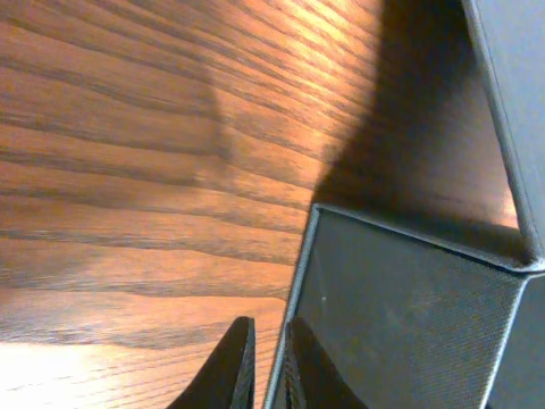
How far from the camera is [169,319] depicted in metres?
0.129

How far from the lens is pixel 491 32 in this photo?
0.406ft

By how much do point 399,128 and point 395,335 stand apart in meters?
0.104

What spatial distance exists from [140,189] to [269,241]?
0.189 feet

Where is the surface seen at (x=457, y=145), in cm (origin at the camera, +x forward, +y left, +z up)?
(22.6, -11.3, 3.6)

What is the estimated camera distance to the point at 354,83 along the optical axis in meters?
0.158

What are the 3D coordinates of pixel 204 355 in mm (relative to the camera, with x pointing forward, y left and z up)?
(142, 26, -58)

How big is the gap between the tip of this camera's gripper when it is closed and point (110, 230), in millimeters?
54

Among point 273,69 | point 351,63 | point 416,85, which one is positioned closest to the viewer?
point 273,69

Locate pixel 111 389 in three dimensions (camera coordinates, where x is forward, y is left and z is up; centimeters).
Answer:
(12.1, 5.4, -6.2)

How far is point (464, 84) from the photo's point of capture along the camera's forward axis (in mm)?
215

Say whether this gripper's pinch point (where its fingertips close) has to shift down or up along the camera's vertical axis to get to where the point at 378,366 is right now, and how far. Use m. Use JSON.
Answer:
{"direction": "down", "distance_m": 0.023}

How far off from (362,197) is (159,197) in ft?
0.334

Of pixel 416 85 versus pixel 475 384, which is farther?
pixel 416 85

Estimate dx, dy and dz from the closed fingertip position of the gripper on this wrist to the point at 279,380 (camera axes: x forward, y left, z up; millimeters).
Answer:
(75, -6, -48)

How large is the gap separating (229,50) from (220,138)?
2.8cm

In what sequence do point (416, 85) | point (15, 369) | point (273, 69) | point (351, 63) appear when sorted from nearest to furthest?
point (15, 369) < point (273, 69) < point (351, 63) < point (416, 85)

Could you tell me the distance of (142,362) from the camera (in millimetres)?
126

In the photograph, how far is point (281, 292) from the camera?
0.525 ft

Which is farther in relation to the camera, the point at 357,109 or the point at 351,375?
the point at 357,109

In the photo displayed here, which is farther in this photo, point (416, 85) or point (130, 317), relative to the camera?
point (416, 85)

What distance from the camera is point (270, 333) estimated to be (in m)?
0.162

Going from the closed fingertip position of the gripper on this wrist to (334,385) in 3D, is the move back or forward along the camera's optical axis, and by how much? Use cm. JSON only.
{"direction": "back", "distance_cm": 3.5}

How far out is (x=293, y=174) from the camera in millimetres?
148

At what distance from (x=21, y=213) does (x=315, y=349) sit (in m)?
0.081

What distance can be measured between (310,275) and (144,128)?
0.093 metres

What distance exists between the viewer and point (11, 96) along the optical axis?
8.7cm
